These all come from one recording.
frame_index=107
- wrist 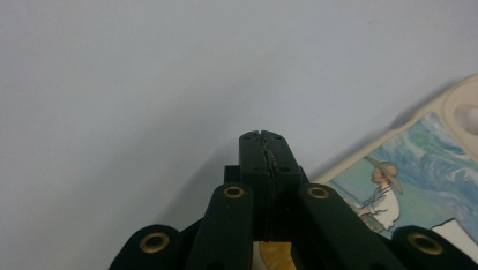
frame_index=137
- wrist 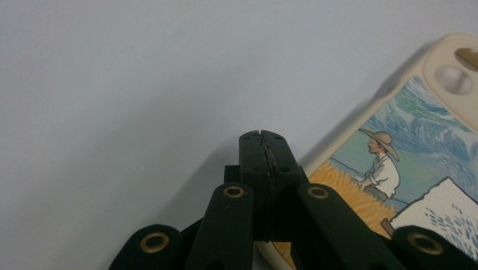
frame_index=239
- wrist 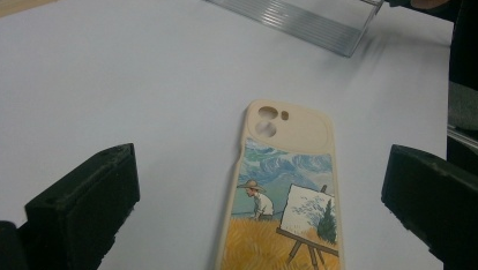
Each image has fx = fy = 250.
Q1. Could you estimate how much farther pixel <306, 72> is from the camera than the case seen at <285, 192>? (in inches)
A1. 4.5

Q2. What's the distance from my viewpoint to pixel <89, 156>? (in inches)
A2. 7.8

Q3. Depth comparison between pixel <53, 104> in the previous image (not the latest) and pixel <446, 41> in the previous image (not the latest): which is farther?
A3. pixel <446, 41> in the previous image (not the latest)

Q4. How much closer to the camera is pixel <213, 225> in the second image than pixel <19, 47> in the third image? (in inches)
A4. 8.2

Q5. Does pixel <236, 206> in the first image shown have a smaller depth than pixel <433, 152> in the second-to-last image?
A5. yes

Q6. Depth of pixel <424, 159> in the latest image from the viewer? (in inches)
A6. 2.9

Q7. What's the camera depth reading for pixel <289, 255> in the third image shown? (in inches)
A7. 6.4

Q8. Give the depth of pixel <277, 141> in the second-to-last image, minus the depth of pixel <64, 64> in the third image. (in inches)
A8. -6.5

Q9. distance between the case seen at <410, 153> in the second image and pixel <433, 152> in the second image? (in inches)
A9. 0.5

